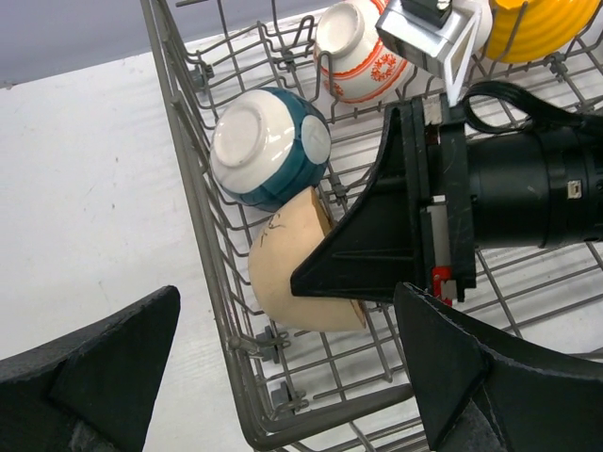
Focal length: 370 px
The actual distance between the spot at pixel x=87, y=230 and the teal-and-white bowl @ x=268, y=146 is close to 24.9 centimetres.
The teal-and-white bowl @ x=268, y=146 appears at a camera distance of 28.7 centimetres.
The spot at pixel x=517, y=437 sits 6.7 centimetres from the camera.
Ranking the spot at pixel x=458, y=433 and the spot at pixel x=87, y=230 by depth, the farther comes out as the spot at pixel x=87, y=230.
